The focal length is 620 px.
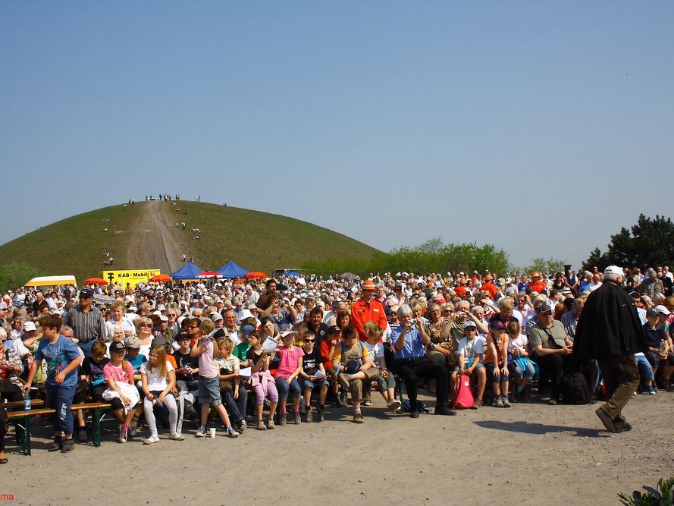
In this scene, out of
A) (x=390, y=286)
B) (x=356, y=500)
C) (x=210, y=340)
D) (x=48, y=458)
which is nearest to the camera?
(x=356, y=500)

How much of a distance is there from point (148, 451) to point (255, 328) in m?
2.92

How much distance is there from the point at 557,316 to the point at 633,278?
12725mm

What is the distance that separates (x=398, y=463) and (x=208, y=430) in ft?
9.43

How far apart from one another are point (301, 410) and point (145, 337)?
255 cm

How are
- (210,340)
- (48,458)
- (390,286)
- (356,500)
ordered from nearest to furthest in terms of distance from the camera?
(356,500)
(48,458)
(210,340)
(390,286)

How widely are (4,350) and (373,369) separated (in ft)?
16.3

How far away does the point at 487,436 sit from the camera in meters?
7.54

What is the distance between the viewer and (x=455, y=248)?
62.6 meters

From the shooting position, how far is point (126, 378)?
8.21 m

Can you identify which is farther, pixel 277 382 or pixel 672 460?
pixel 277 382

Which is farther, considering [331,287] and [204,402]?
[331,287]

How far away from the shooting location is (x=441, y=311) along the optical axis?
10.1m

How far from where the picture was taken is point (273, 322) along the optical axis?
10.4 metres

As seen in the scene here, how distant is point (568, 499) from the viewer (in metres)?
5.39

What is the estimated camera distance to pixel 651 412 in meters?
8.45

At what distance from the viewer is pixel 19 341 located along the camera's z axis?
10.2m

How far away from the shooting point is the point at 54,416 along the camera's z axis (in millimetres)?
7521

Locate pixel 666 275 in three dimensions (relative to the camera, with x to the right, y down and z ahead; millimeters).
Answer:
(10404, 697, 19822)

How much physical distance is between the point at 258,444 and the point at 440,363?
2.92 meters

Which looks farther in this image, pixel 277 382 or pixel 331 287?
pixel 331 287

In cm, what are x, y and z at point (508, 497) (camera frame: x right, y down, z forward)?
(151, 215, 549)

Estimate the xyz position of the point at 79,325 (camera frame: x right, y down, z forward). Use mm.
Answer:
(-4088, 1159, 9789)
